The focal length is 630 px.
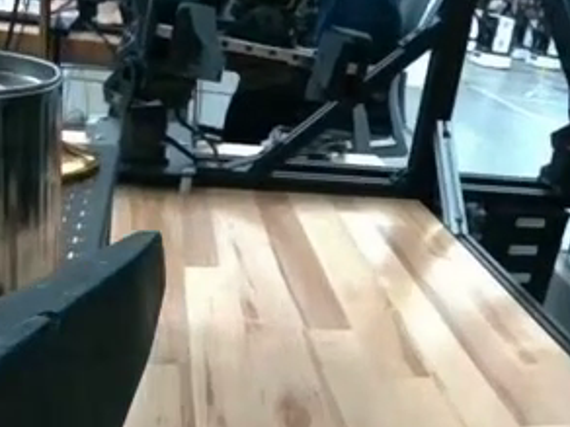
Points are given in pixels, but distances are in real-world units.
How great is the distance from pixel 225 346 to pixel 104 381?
1.326 ft

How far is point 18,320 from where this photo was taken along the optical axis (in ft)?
0.251

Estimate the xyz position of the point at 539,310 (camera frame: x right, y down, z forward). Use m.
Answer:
(0.244, 0.093, 0.593)

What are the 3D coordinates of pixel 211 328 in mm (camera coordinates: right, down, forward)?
(-55, 89, 507)

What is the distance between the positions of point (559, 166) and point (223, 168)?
0.570 metres

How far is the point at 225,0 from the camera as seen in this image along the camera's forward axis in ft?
1.796

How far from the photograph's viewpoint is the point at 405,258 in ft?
2.198

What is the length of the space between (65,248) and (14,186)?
0.065 m

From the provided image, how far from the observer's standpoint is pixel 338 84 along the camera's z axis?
0.577m

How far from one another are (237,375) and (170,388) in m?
0.047

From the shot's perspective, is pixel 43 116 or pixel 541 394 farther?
pixel 541 394

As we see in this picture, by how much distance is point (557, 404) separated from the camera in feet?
1.518

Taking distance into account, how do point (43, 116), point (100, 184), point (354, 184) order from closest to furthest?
point (43, 116)
point (100, 184)
point (354, 184)

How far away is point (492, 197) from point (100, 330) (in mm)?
997

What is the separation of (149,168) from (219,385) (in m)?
0.412

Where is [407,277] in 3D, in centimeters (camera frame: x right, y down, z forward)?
(12.2, 6.3, 62.6)

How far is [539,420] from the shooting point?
444 millimetres

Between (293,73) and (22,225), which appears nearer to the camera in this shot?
(22,225)

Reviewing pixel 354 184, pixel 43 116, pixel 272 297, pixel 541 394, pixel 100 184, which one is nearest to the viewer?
pixel 43 116

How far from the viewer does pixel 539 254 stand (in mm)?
1056

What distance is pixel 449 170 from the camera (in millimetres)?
882

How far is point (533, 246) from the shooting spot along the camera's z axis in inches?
41.32
